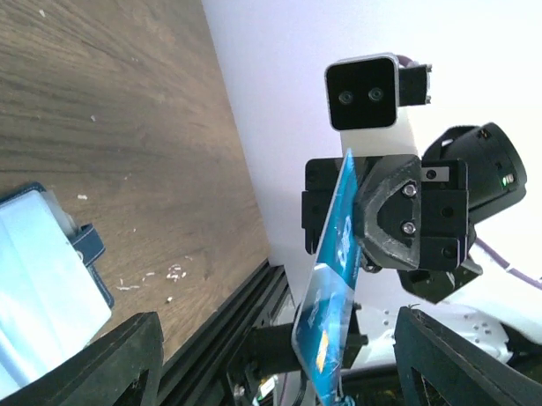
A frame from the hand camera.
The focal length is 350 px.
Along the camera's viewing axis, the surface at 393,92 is 206 mm out.
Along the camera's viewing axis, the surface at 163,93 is 442 mm out.
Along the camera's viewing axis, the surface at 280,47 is 739 mm out.
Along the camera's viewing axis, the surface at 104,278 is 265 mm out.
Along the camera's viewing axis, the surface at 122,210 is 307 mm out.
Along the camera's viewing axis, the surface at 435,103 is 680 mm out.
